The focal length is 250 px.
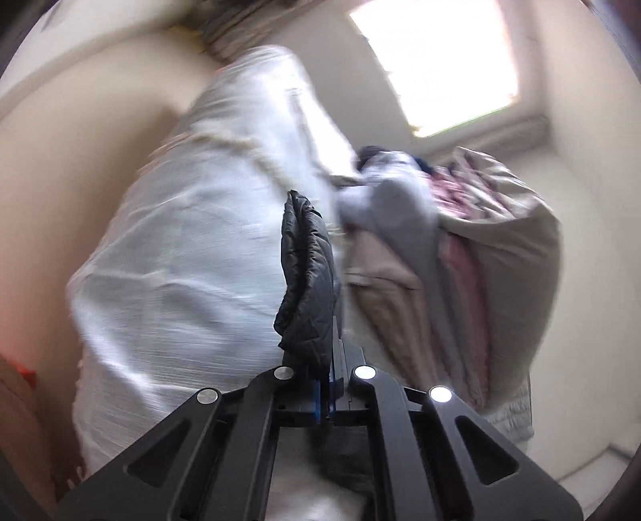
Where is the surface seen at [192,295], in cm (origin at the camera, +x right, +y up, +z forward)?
(-8.0, -2.1, 14.2)

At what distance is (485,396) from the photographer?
0.616 meters

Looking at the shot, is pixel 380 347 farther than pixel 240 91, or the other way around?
pixel 380 347

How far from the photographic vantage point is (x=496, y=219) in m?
0.322

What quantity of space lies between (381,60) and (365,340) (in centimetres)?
192.2

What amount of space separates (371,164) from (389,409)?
26.02 inches

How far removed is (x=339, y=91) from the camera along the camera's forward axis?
5.116 ft

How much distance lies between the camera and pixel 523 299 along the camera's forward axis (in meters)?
0.351

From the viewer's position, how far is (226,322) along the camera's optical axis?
0.491 feet

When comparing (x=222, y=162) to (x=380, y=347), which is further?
(x=380, y=347)

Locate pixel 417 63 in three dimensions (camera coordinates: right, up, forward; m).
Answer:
(0.767, 1.539, 1.338)

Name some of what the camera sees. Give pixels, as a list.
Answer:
- black puffer jacket [306,276]

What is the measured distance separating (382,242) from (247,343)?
13.81 inches

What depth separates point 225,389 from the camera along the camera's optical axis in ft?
0.409

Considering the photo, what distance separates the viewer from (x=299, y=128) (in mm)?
476

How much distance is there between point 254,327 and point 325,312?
103 millimetres

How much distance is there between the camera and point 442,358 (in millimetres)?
532

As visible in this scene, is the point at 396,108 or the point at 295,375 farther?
the point at 396,108
